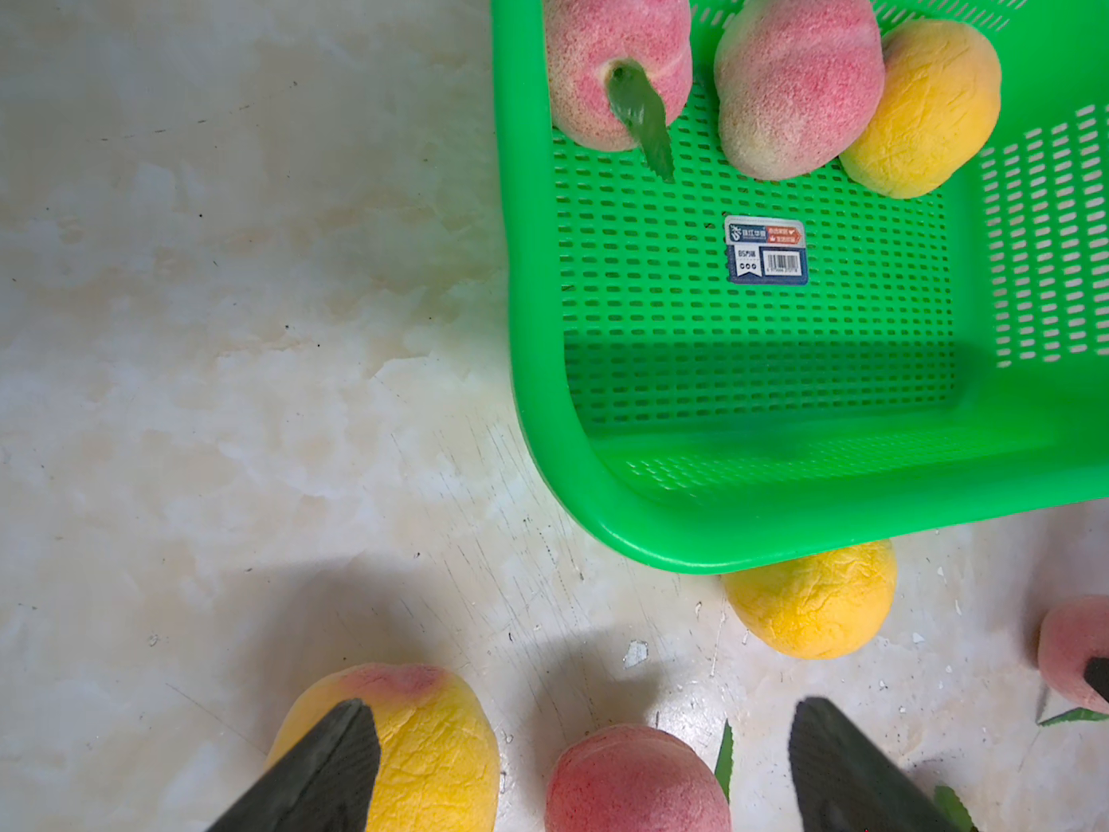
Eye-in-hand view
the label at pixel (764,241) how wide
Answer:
1.3 inches
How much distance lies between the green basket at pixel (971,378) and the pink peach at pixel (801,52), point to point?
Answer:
9.2 inches
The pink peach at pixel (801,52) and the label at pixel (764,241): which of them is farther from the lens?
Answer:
the label
